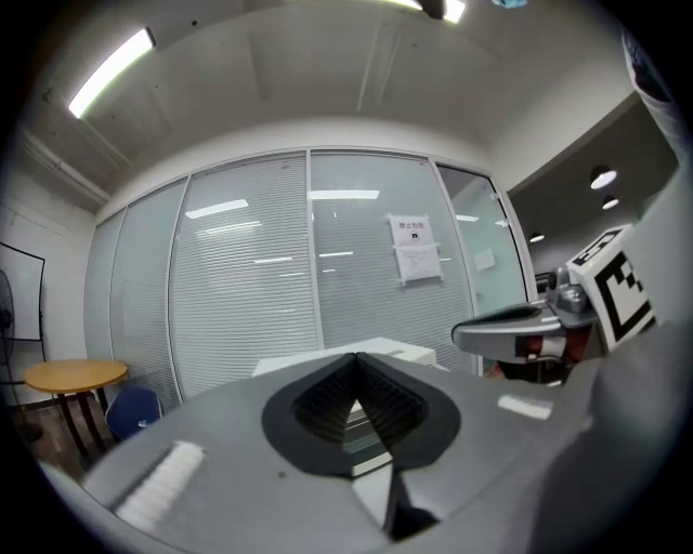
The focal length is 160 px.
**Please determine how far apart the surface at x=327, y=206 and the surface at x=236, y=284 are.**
~74.9 centimeters

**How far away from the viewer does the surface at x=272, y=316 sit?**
~84.9 centimeters

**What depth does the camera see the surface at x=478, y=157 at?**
~135.8 centimeters

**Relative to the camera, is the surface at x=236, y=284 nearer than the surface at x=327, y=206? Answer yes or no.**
yes

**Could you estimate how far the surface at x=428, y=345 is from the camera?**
~91.7 centimeters

